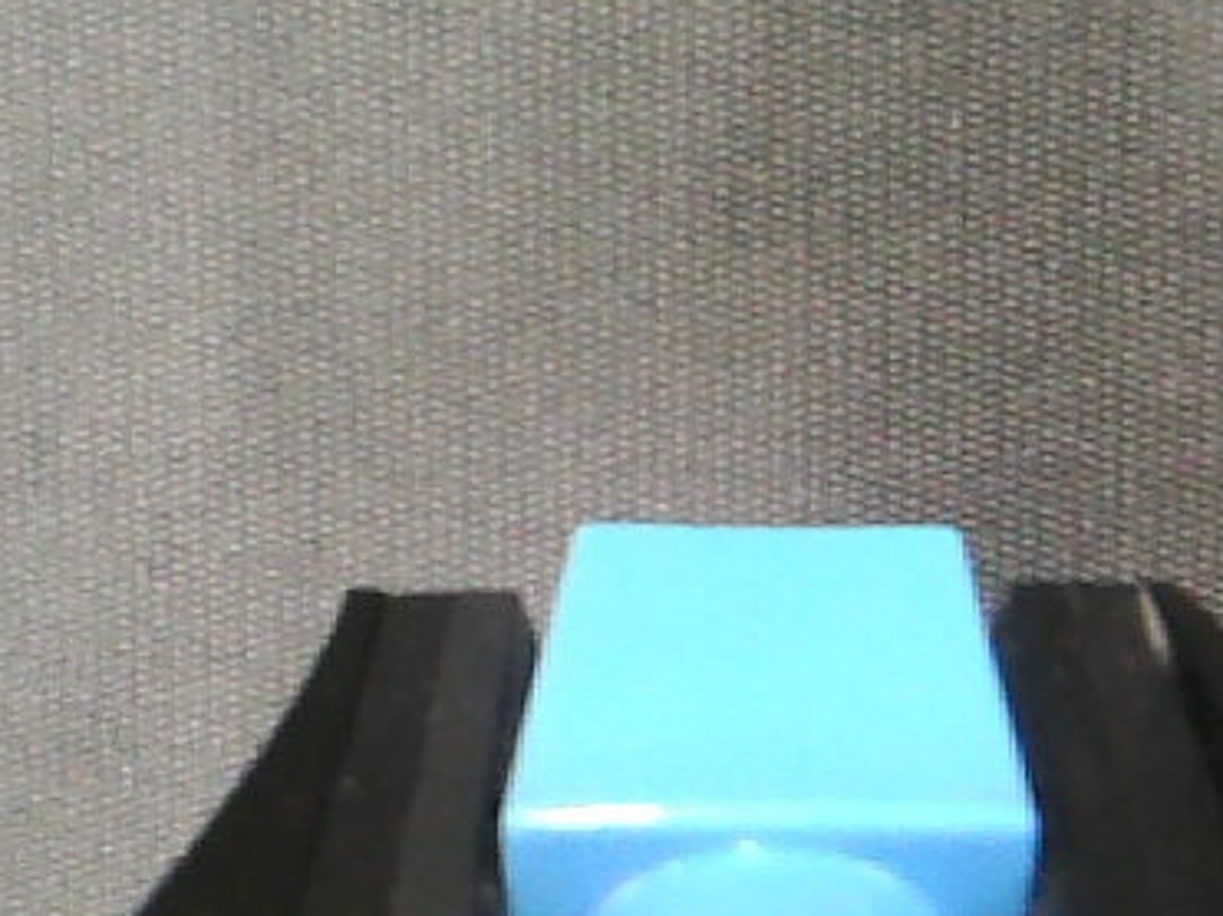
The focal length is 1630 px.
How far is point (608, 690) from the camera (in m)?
0.093
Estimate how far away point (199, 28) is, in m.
0.201
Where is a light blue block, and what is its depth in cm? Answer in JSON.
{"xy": [769, 818], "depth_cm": 8.4}
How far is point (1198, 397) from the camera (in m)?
0.200
